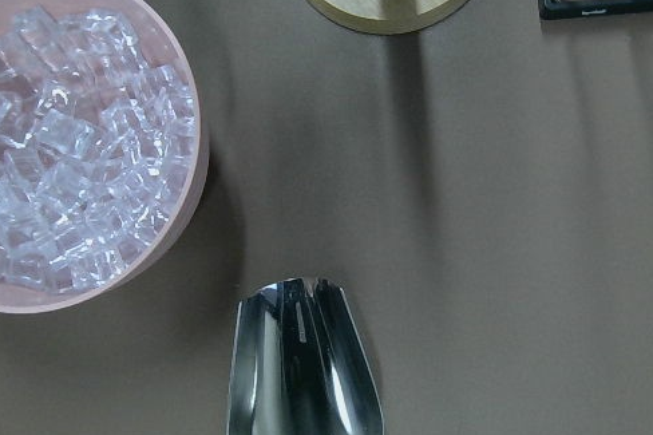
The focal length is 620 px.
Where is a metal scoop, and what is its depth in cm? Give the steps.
Location: (305, 426)
Endpoints: (228, 424), (383, 424)
Apparent size = 383 - 228 = 155 px
True size: about 9.7 cm
Distance from the camera = focal length * true size / apparent size = 620 * 9.7 / 155 = 38.8 cm
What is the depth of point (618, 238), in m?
0.41
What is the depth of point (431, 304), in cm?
41.4
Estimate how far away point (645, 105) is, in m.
0.41
